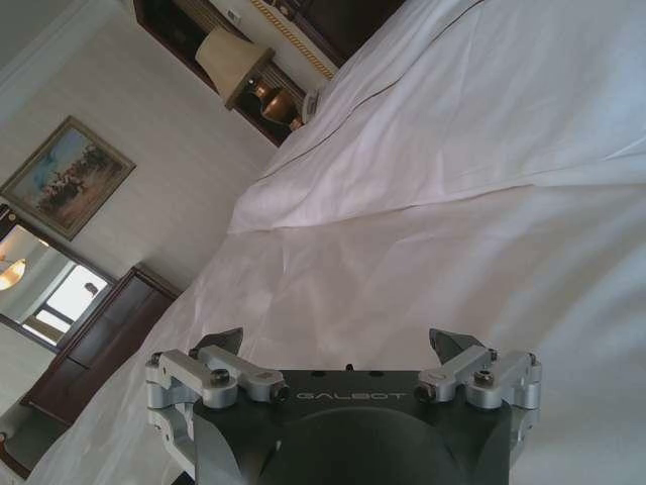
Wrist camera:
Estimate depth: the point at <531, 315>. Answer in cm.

About 19.9 cm

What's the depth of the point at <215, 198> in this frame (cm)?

About 343.9 cm

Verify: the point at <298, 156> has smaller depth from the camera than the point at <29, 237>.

Yes

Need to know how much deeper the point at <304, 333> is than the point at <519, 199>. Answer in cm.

About 10.1 cm

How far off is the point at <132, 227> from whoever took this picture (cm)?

About 322.8 cm

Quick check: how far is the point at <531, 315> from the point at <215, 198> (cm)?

About 342.2 cm

